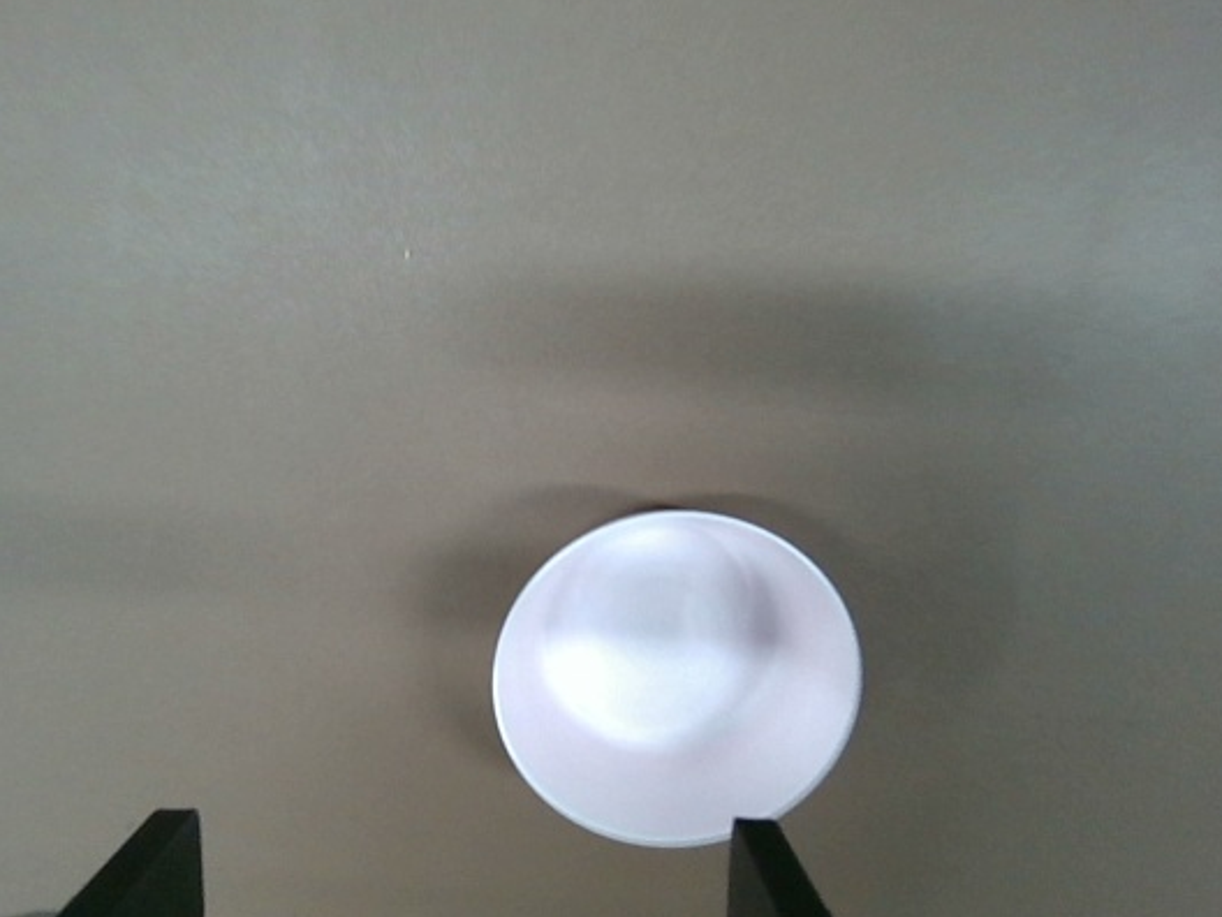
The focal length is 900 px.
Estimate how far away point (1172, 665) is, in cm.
32.1
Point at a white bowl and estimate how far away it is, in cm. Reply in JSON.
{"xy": [679, 658], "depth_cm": 32.5}
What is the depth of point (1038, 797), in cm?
33.6
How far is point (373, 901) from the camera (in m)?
0.36
